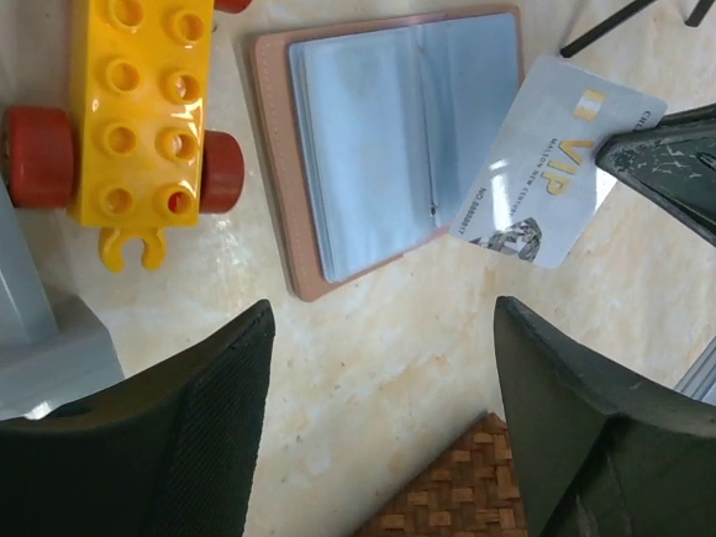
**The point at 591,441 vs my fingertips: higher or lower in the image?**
The point at 591,441 is lower in the image.

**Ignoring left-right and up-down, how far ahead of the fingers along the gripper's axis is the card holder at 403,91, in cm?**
Around 11.3 centimeters forward.

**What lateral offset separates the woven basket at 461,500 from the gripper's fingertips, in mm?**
My estimate is 40 millimeters right.

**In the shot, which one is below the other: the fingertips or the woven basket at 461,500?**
The woven basket at 461,500 appears below the fingertips in the shot.

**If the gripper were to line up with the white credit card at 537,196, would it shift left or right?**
Right for the white credit card at 537,196.

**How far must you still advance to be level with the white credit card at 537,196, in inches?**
Still 3.0 inches.

